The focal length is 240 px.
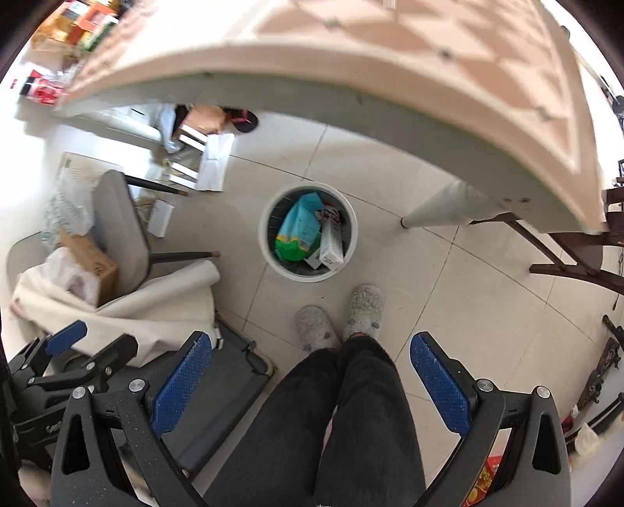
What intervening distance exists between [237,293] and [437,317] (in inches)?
31.88

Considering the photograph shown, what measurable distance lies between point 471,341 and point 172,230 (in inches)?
56.05

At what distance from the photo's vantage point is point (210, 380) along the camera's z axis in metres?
0.694

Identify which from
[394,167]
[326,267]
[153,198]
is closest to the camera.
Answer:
[326,267]

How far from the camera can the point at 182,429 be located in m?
0.478

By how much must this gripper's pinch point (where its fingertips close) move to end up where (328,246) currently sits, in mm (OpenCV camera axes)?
(47, -81, 473)

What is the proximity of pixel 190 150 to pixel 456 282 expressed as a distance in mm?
1283

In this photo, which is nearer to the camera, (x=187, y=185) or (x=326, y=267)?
(x=326, y=267)

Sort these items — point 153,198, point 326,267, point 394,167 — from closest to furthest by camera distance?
point 326,267
point 394,167
point 153,198

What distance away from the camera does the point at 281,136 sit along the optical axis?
2.873 ft

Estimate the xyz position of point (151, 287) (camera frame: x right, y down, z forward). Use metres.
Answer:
(-0.481, 0.070, 0.619)

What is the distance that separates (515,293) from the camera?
717 mm

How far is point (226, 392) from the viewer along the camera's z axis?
0.687m

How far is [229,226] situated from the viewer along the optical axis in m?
0.955

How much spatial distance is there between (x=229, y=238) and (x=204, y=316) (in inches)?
13.37

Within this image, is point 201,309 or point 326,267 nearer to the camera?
point 326,267

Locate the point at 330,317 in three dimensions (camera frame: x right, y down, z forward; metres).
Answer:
(0.081, 0.200, 0.893)

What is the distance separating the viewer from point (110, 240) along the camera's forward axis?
540mm

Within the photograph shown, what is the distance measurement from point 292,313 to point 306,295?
0.319 ft

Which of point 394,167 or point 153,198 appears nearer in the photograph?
point 394,167

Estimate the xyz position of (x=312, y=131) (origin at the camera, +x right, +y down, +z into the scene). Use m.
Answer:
(0.010, -0.524, 0.848)

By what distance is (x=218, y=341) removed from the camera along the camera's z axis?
80.8cm

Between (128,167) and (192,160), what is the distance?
330mm

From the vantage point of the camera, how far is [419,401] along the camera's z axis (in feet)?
2.745

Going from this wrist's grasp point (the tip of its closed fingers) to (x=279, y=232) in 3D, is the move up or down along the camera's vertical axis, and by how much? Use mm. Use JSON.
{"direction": "up", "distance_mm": 130}

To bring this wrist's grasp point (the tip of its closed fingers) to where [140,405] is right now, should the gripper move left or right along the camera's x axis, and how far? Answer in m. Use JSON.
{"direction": "left", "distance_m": 0.054}

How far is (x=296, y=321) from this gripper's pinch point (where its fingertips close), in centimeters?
79.1
